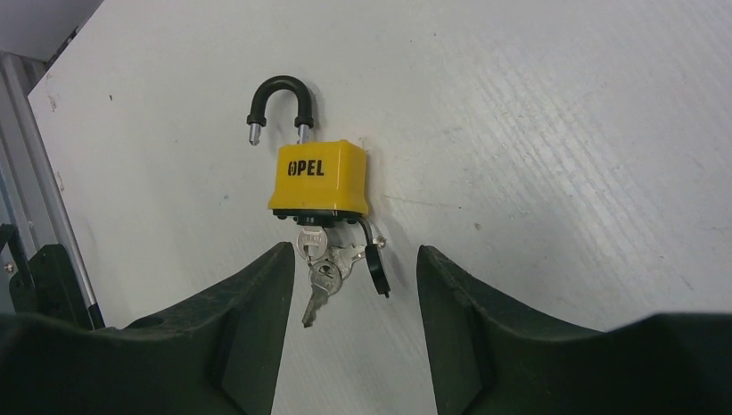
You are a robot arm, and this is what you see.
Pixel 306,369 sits 216mm from the camera.
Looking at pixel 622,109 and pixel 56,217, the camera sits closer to pixel 622,109.
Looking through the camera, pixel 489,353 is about 66mm away.
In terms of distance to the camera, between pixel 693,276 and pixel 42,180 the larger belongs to pixel 42,180.
